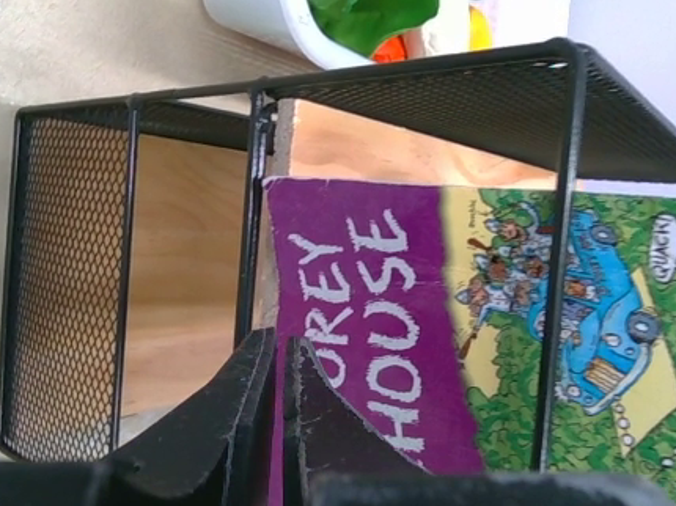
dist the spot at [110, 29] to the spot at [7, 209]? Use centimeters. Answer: 10.5 cm.
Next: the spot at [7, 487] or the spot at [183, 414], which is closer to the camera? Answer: The spot at [7, 487].
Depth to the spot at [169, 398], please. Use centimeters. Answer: 34.7 cm.
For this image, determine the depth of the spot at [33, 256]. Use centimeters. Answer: 26.6 cm.
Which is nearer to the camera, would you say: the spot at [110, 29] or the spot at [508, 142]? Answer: The spot at [508, 142].
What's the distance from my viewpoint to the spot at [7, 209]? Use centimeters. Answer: 27.5 cm.
